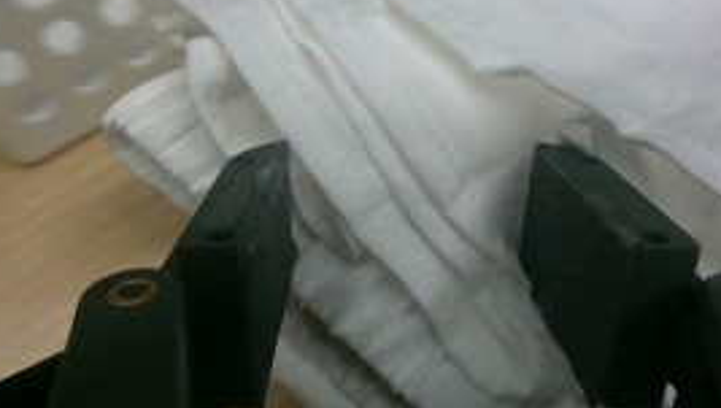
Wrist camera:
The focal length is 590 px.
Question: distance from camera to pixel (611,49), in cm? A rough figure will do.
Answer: 16cm.

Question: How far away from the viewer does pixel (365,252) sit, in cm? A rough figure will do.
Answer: 11cm.

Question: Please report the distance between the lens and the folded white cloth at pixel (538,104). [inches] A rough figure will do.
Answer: 5in.

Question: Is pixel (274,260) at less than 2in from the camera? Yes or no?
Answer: No.

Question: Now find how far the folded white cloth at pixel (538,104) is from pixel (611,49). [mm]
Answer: 56mm.

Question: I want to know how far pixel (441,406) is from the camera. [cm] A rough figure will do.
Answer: 10cm.

